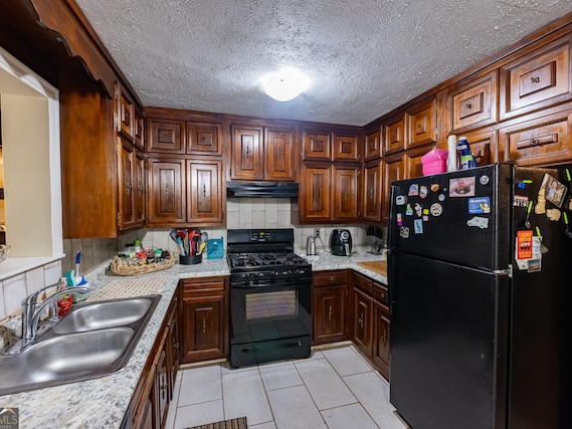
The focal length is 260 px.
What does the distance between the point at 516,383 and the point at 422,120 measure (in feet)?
5.87

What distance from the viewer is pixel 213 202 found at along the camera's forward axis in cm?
255

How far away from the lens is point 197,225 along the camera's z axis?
8.27 ft

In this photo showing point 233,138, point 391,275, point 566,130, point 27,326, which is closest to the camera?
point 27,326

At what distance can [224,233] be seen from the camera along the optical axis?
2.81m

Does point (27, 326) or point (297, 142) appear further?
point (297, 142)

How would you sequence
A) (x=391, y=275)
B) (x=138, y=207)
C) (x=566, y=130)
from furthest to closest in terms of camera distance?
(x=138, y=207), (x=391, y=275), (x=566, y=130)

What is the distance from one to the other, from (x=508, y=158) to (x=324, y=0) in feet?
4.38

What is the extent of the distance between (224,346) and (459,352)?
1.76 meters

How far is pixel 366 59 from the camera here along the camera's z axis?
1.61m

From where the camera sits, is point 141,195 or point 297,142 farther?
point 297,142

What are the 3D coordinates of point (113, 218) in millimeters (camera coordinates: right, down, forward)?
(-1105, 25, 1607)

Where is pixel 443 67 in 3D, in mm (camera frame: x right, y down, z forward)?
(1024, -960, 1736)

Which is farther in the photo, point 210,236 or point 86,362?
point 210,236

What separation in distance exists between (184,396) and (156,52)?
2.35 m

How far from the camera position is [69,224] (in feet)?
5.05

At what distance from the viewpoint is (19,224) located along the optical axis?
137 cm

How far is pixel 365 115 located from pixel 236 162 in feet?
4.40

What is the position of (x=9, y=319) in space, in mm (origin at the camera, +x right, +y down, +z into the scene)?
(-1231, 468, 1104)

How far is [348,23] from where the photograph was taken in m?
1.29

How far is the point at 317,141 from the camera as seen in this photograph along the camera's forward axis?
2.78 metres

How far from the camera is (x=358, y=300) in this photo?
247 cm

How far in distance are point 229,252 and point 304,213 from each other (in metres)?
0.90
